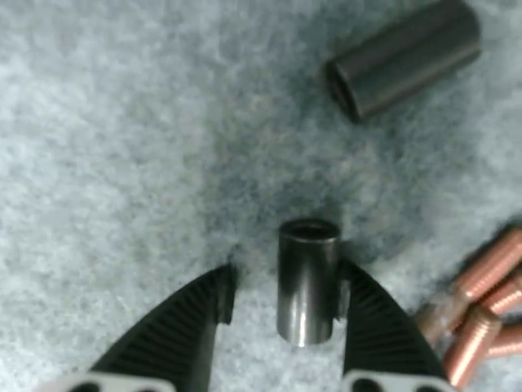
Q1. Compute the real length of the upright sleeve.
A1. About 0.038 m, I think.

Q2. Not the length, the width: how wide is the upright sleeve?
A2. It measures about 0.018 m.

